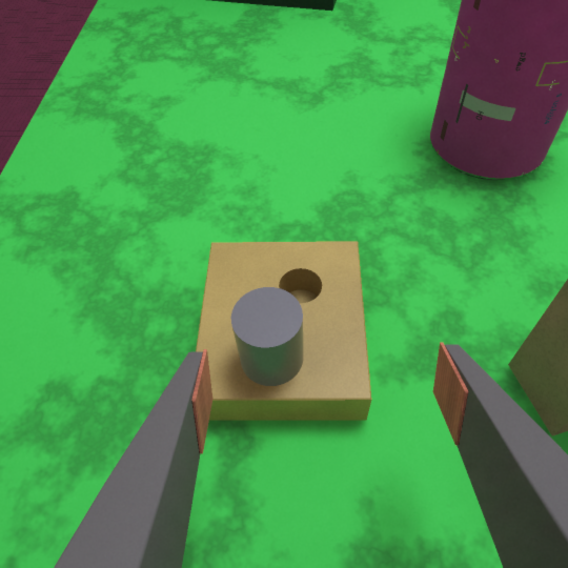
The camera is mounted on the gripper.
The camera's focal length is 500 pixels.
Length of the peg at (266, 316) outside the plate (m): 0.029 m
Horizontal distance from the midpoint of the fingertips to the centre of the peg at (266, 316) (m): 0.032 m
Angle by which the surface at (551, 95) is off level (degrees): 90°
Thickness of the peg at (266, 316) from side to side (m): 0.024 m
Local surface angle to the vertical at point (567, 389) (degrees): 0°
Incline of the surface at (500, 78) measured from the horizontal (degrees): 90°
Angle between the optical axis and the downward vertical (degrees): 37°
